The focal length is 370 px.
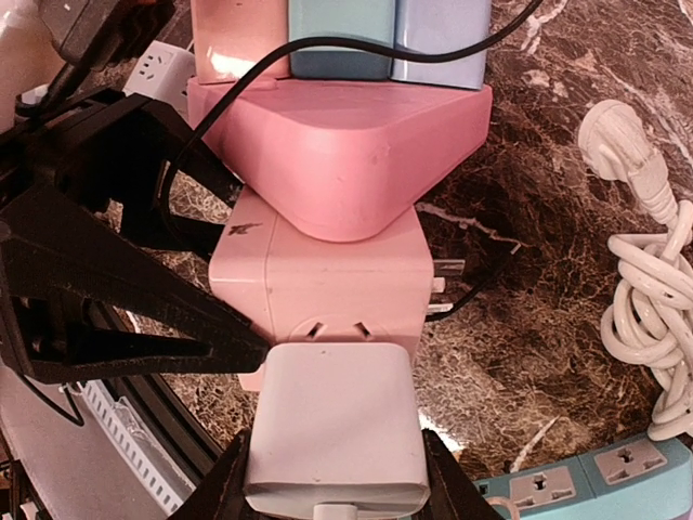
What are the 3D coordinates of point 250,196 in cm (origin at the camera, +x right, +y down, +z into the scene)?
(-2.8, -2.1, 11.8)

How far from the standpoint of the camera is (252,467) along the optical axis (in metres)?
0.07

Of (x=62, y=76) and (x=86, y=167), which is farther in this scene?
(x=86, y=167)

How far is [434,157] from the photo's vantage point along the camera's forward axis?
0.11 meters

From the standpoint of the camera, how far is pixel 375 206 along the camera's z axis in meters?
0.10

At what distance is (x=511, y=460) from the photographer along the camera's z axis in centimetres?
17.4

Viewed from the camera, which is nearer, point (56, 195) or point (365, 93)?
point (56, 195)

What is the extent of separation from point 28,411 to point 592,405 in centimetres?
68.6

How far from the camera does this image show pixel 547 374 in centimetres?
17.0

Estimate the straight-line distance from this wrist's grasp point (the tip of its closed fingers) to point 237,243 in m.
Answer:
0.06

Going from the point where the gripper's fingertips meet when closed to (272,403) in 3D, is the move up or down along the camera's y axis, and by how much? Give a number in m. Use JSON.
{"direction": "up", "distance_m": 0.018}

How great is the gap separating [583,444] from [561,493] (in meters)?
0.04

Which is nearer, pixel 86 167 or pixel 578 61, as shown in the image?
pixel 86 167

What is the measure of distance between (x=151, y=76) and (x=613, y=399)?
353 mm

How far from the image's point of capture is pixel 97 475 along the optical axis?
322 mm

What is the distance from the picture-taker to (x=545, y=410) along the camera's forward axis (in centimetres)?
16.9

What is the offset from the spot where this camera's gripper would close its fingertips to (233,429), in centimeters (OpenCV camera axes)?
(-7.6, 7.2, 15.2)

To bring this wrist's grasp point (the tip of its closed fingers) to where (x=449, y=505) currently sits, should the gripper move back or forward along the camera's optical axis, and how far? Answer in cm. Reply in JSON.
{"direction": "back", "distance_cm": 3.0}

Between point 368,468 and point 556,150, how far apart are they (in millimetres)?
185

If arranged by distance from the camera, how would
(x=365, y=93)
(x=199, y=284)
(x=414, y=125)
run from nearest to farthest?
(x=414, y=125) → (x=365, y=93) → (x=199, y=284)

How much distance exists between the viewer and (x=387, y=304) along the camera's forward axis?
0.10 metres

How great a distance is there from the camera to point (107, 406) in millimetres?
306

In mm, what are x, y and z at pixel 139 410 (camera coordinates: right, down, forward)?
(-180, 136, 287)

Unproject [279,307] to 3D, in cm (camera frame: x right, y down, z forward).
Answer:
(-1.5, 1.2, 9.7)

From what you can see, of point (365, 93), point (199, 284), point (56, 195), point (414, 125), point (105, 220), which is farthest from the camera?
point (105, 220)

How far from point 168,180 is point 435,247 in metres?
0.14

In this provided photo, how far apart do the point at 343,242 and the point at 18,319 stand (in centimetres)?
9.2
